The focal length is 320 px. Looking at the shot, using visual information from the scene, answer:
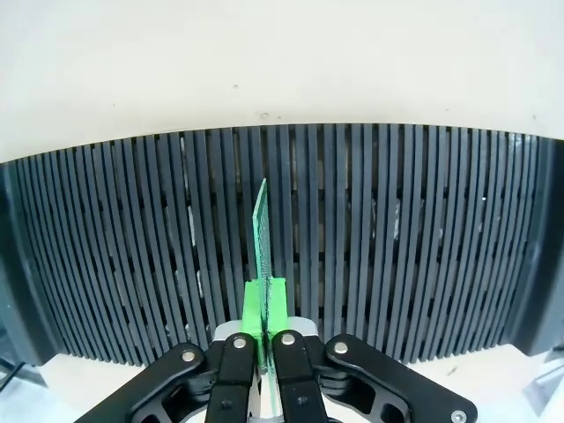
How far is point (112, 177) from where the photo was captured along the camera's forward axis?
0.587ft

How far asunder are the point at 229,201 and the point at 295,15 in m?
0.123

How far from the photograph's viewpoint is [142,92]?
18.4 centimetres

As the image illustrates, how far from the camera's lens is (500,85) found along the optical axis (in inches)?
6.99

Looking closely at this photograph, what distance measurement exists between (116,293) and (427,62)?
265 mm

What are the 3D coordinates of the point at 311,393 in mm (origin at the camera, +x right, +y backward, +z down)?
(8, -79, 48)

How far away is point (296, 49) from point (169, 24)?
0.280 ft

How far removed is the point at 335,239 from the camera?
191mm

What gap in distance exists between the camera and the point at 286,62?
179 mm

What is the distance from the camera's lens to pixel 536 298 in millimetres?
190

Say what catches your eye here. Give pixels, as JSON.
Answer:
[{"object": "BCB", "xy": [262, 231]}]

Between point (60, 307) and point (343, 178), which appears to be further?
point (60, 307)

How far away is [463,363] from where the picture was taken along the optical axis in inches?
9.73

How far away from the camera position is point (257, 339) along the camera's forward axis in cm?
11.1

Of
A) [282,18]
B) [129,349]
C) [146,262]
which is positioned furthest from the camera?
[129,349]

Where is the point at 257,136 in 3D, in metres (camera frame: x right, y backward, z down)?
(-0.014, -0.171, -0.046)

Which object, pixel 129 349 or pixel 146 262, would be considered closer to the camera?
pixel 146 262

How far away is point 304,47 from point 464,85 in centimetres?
11.2
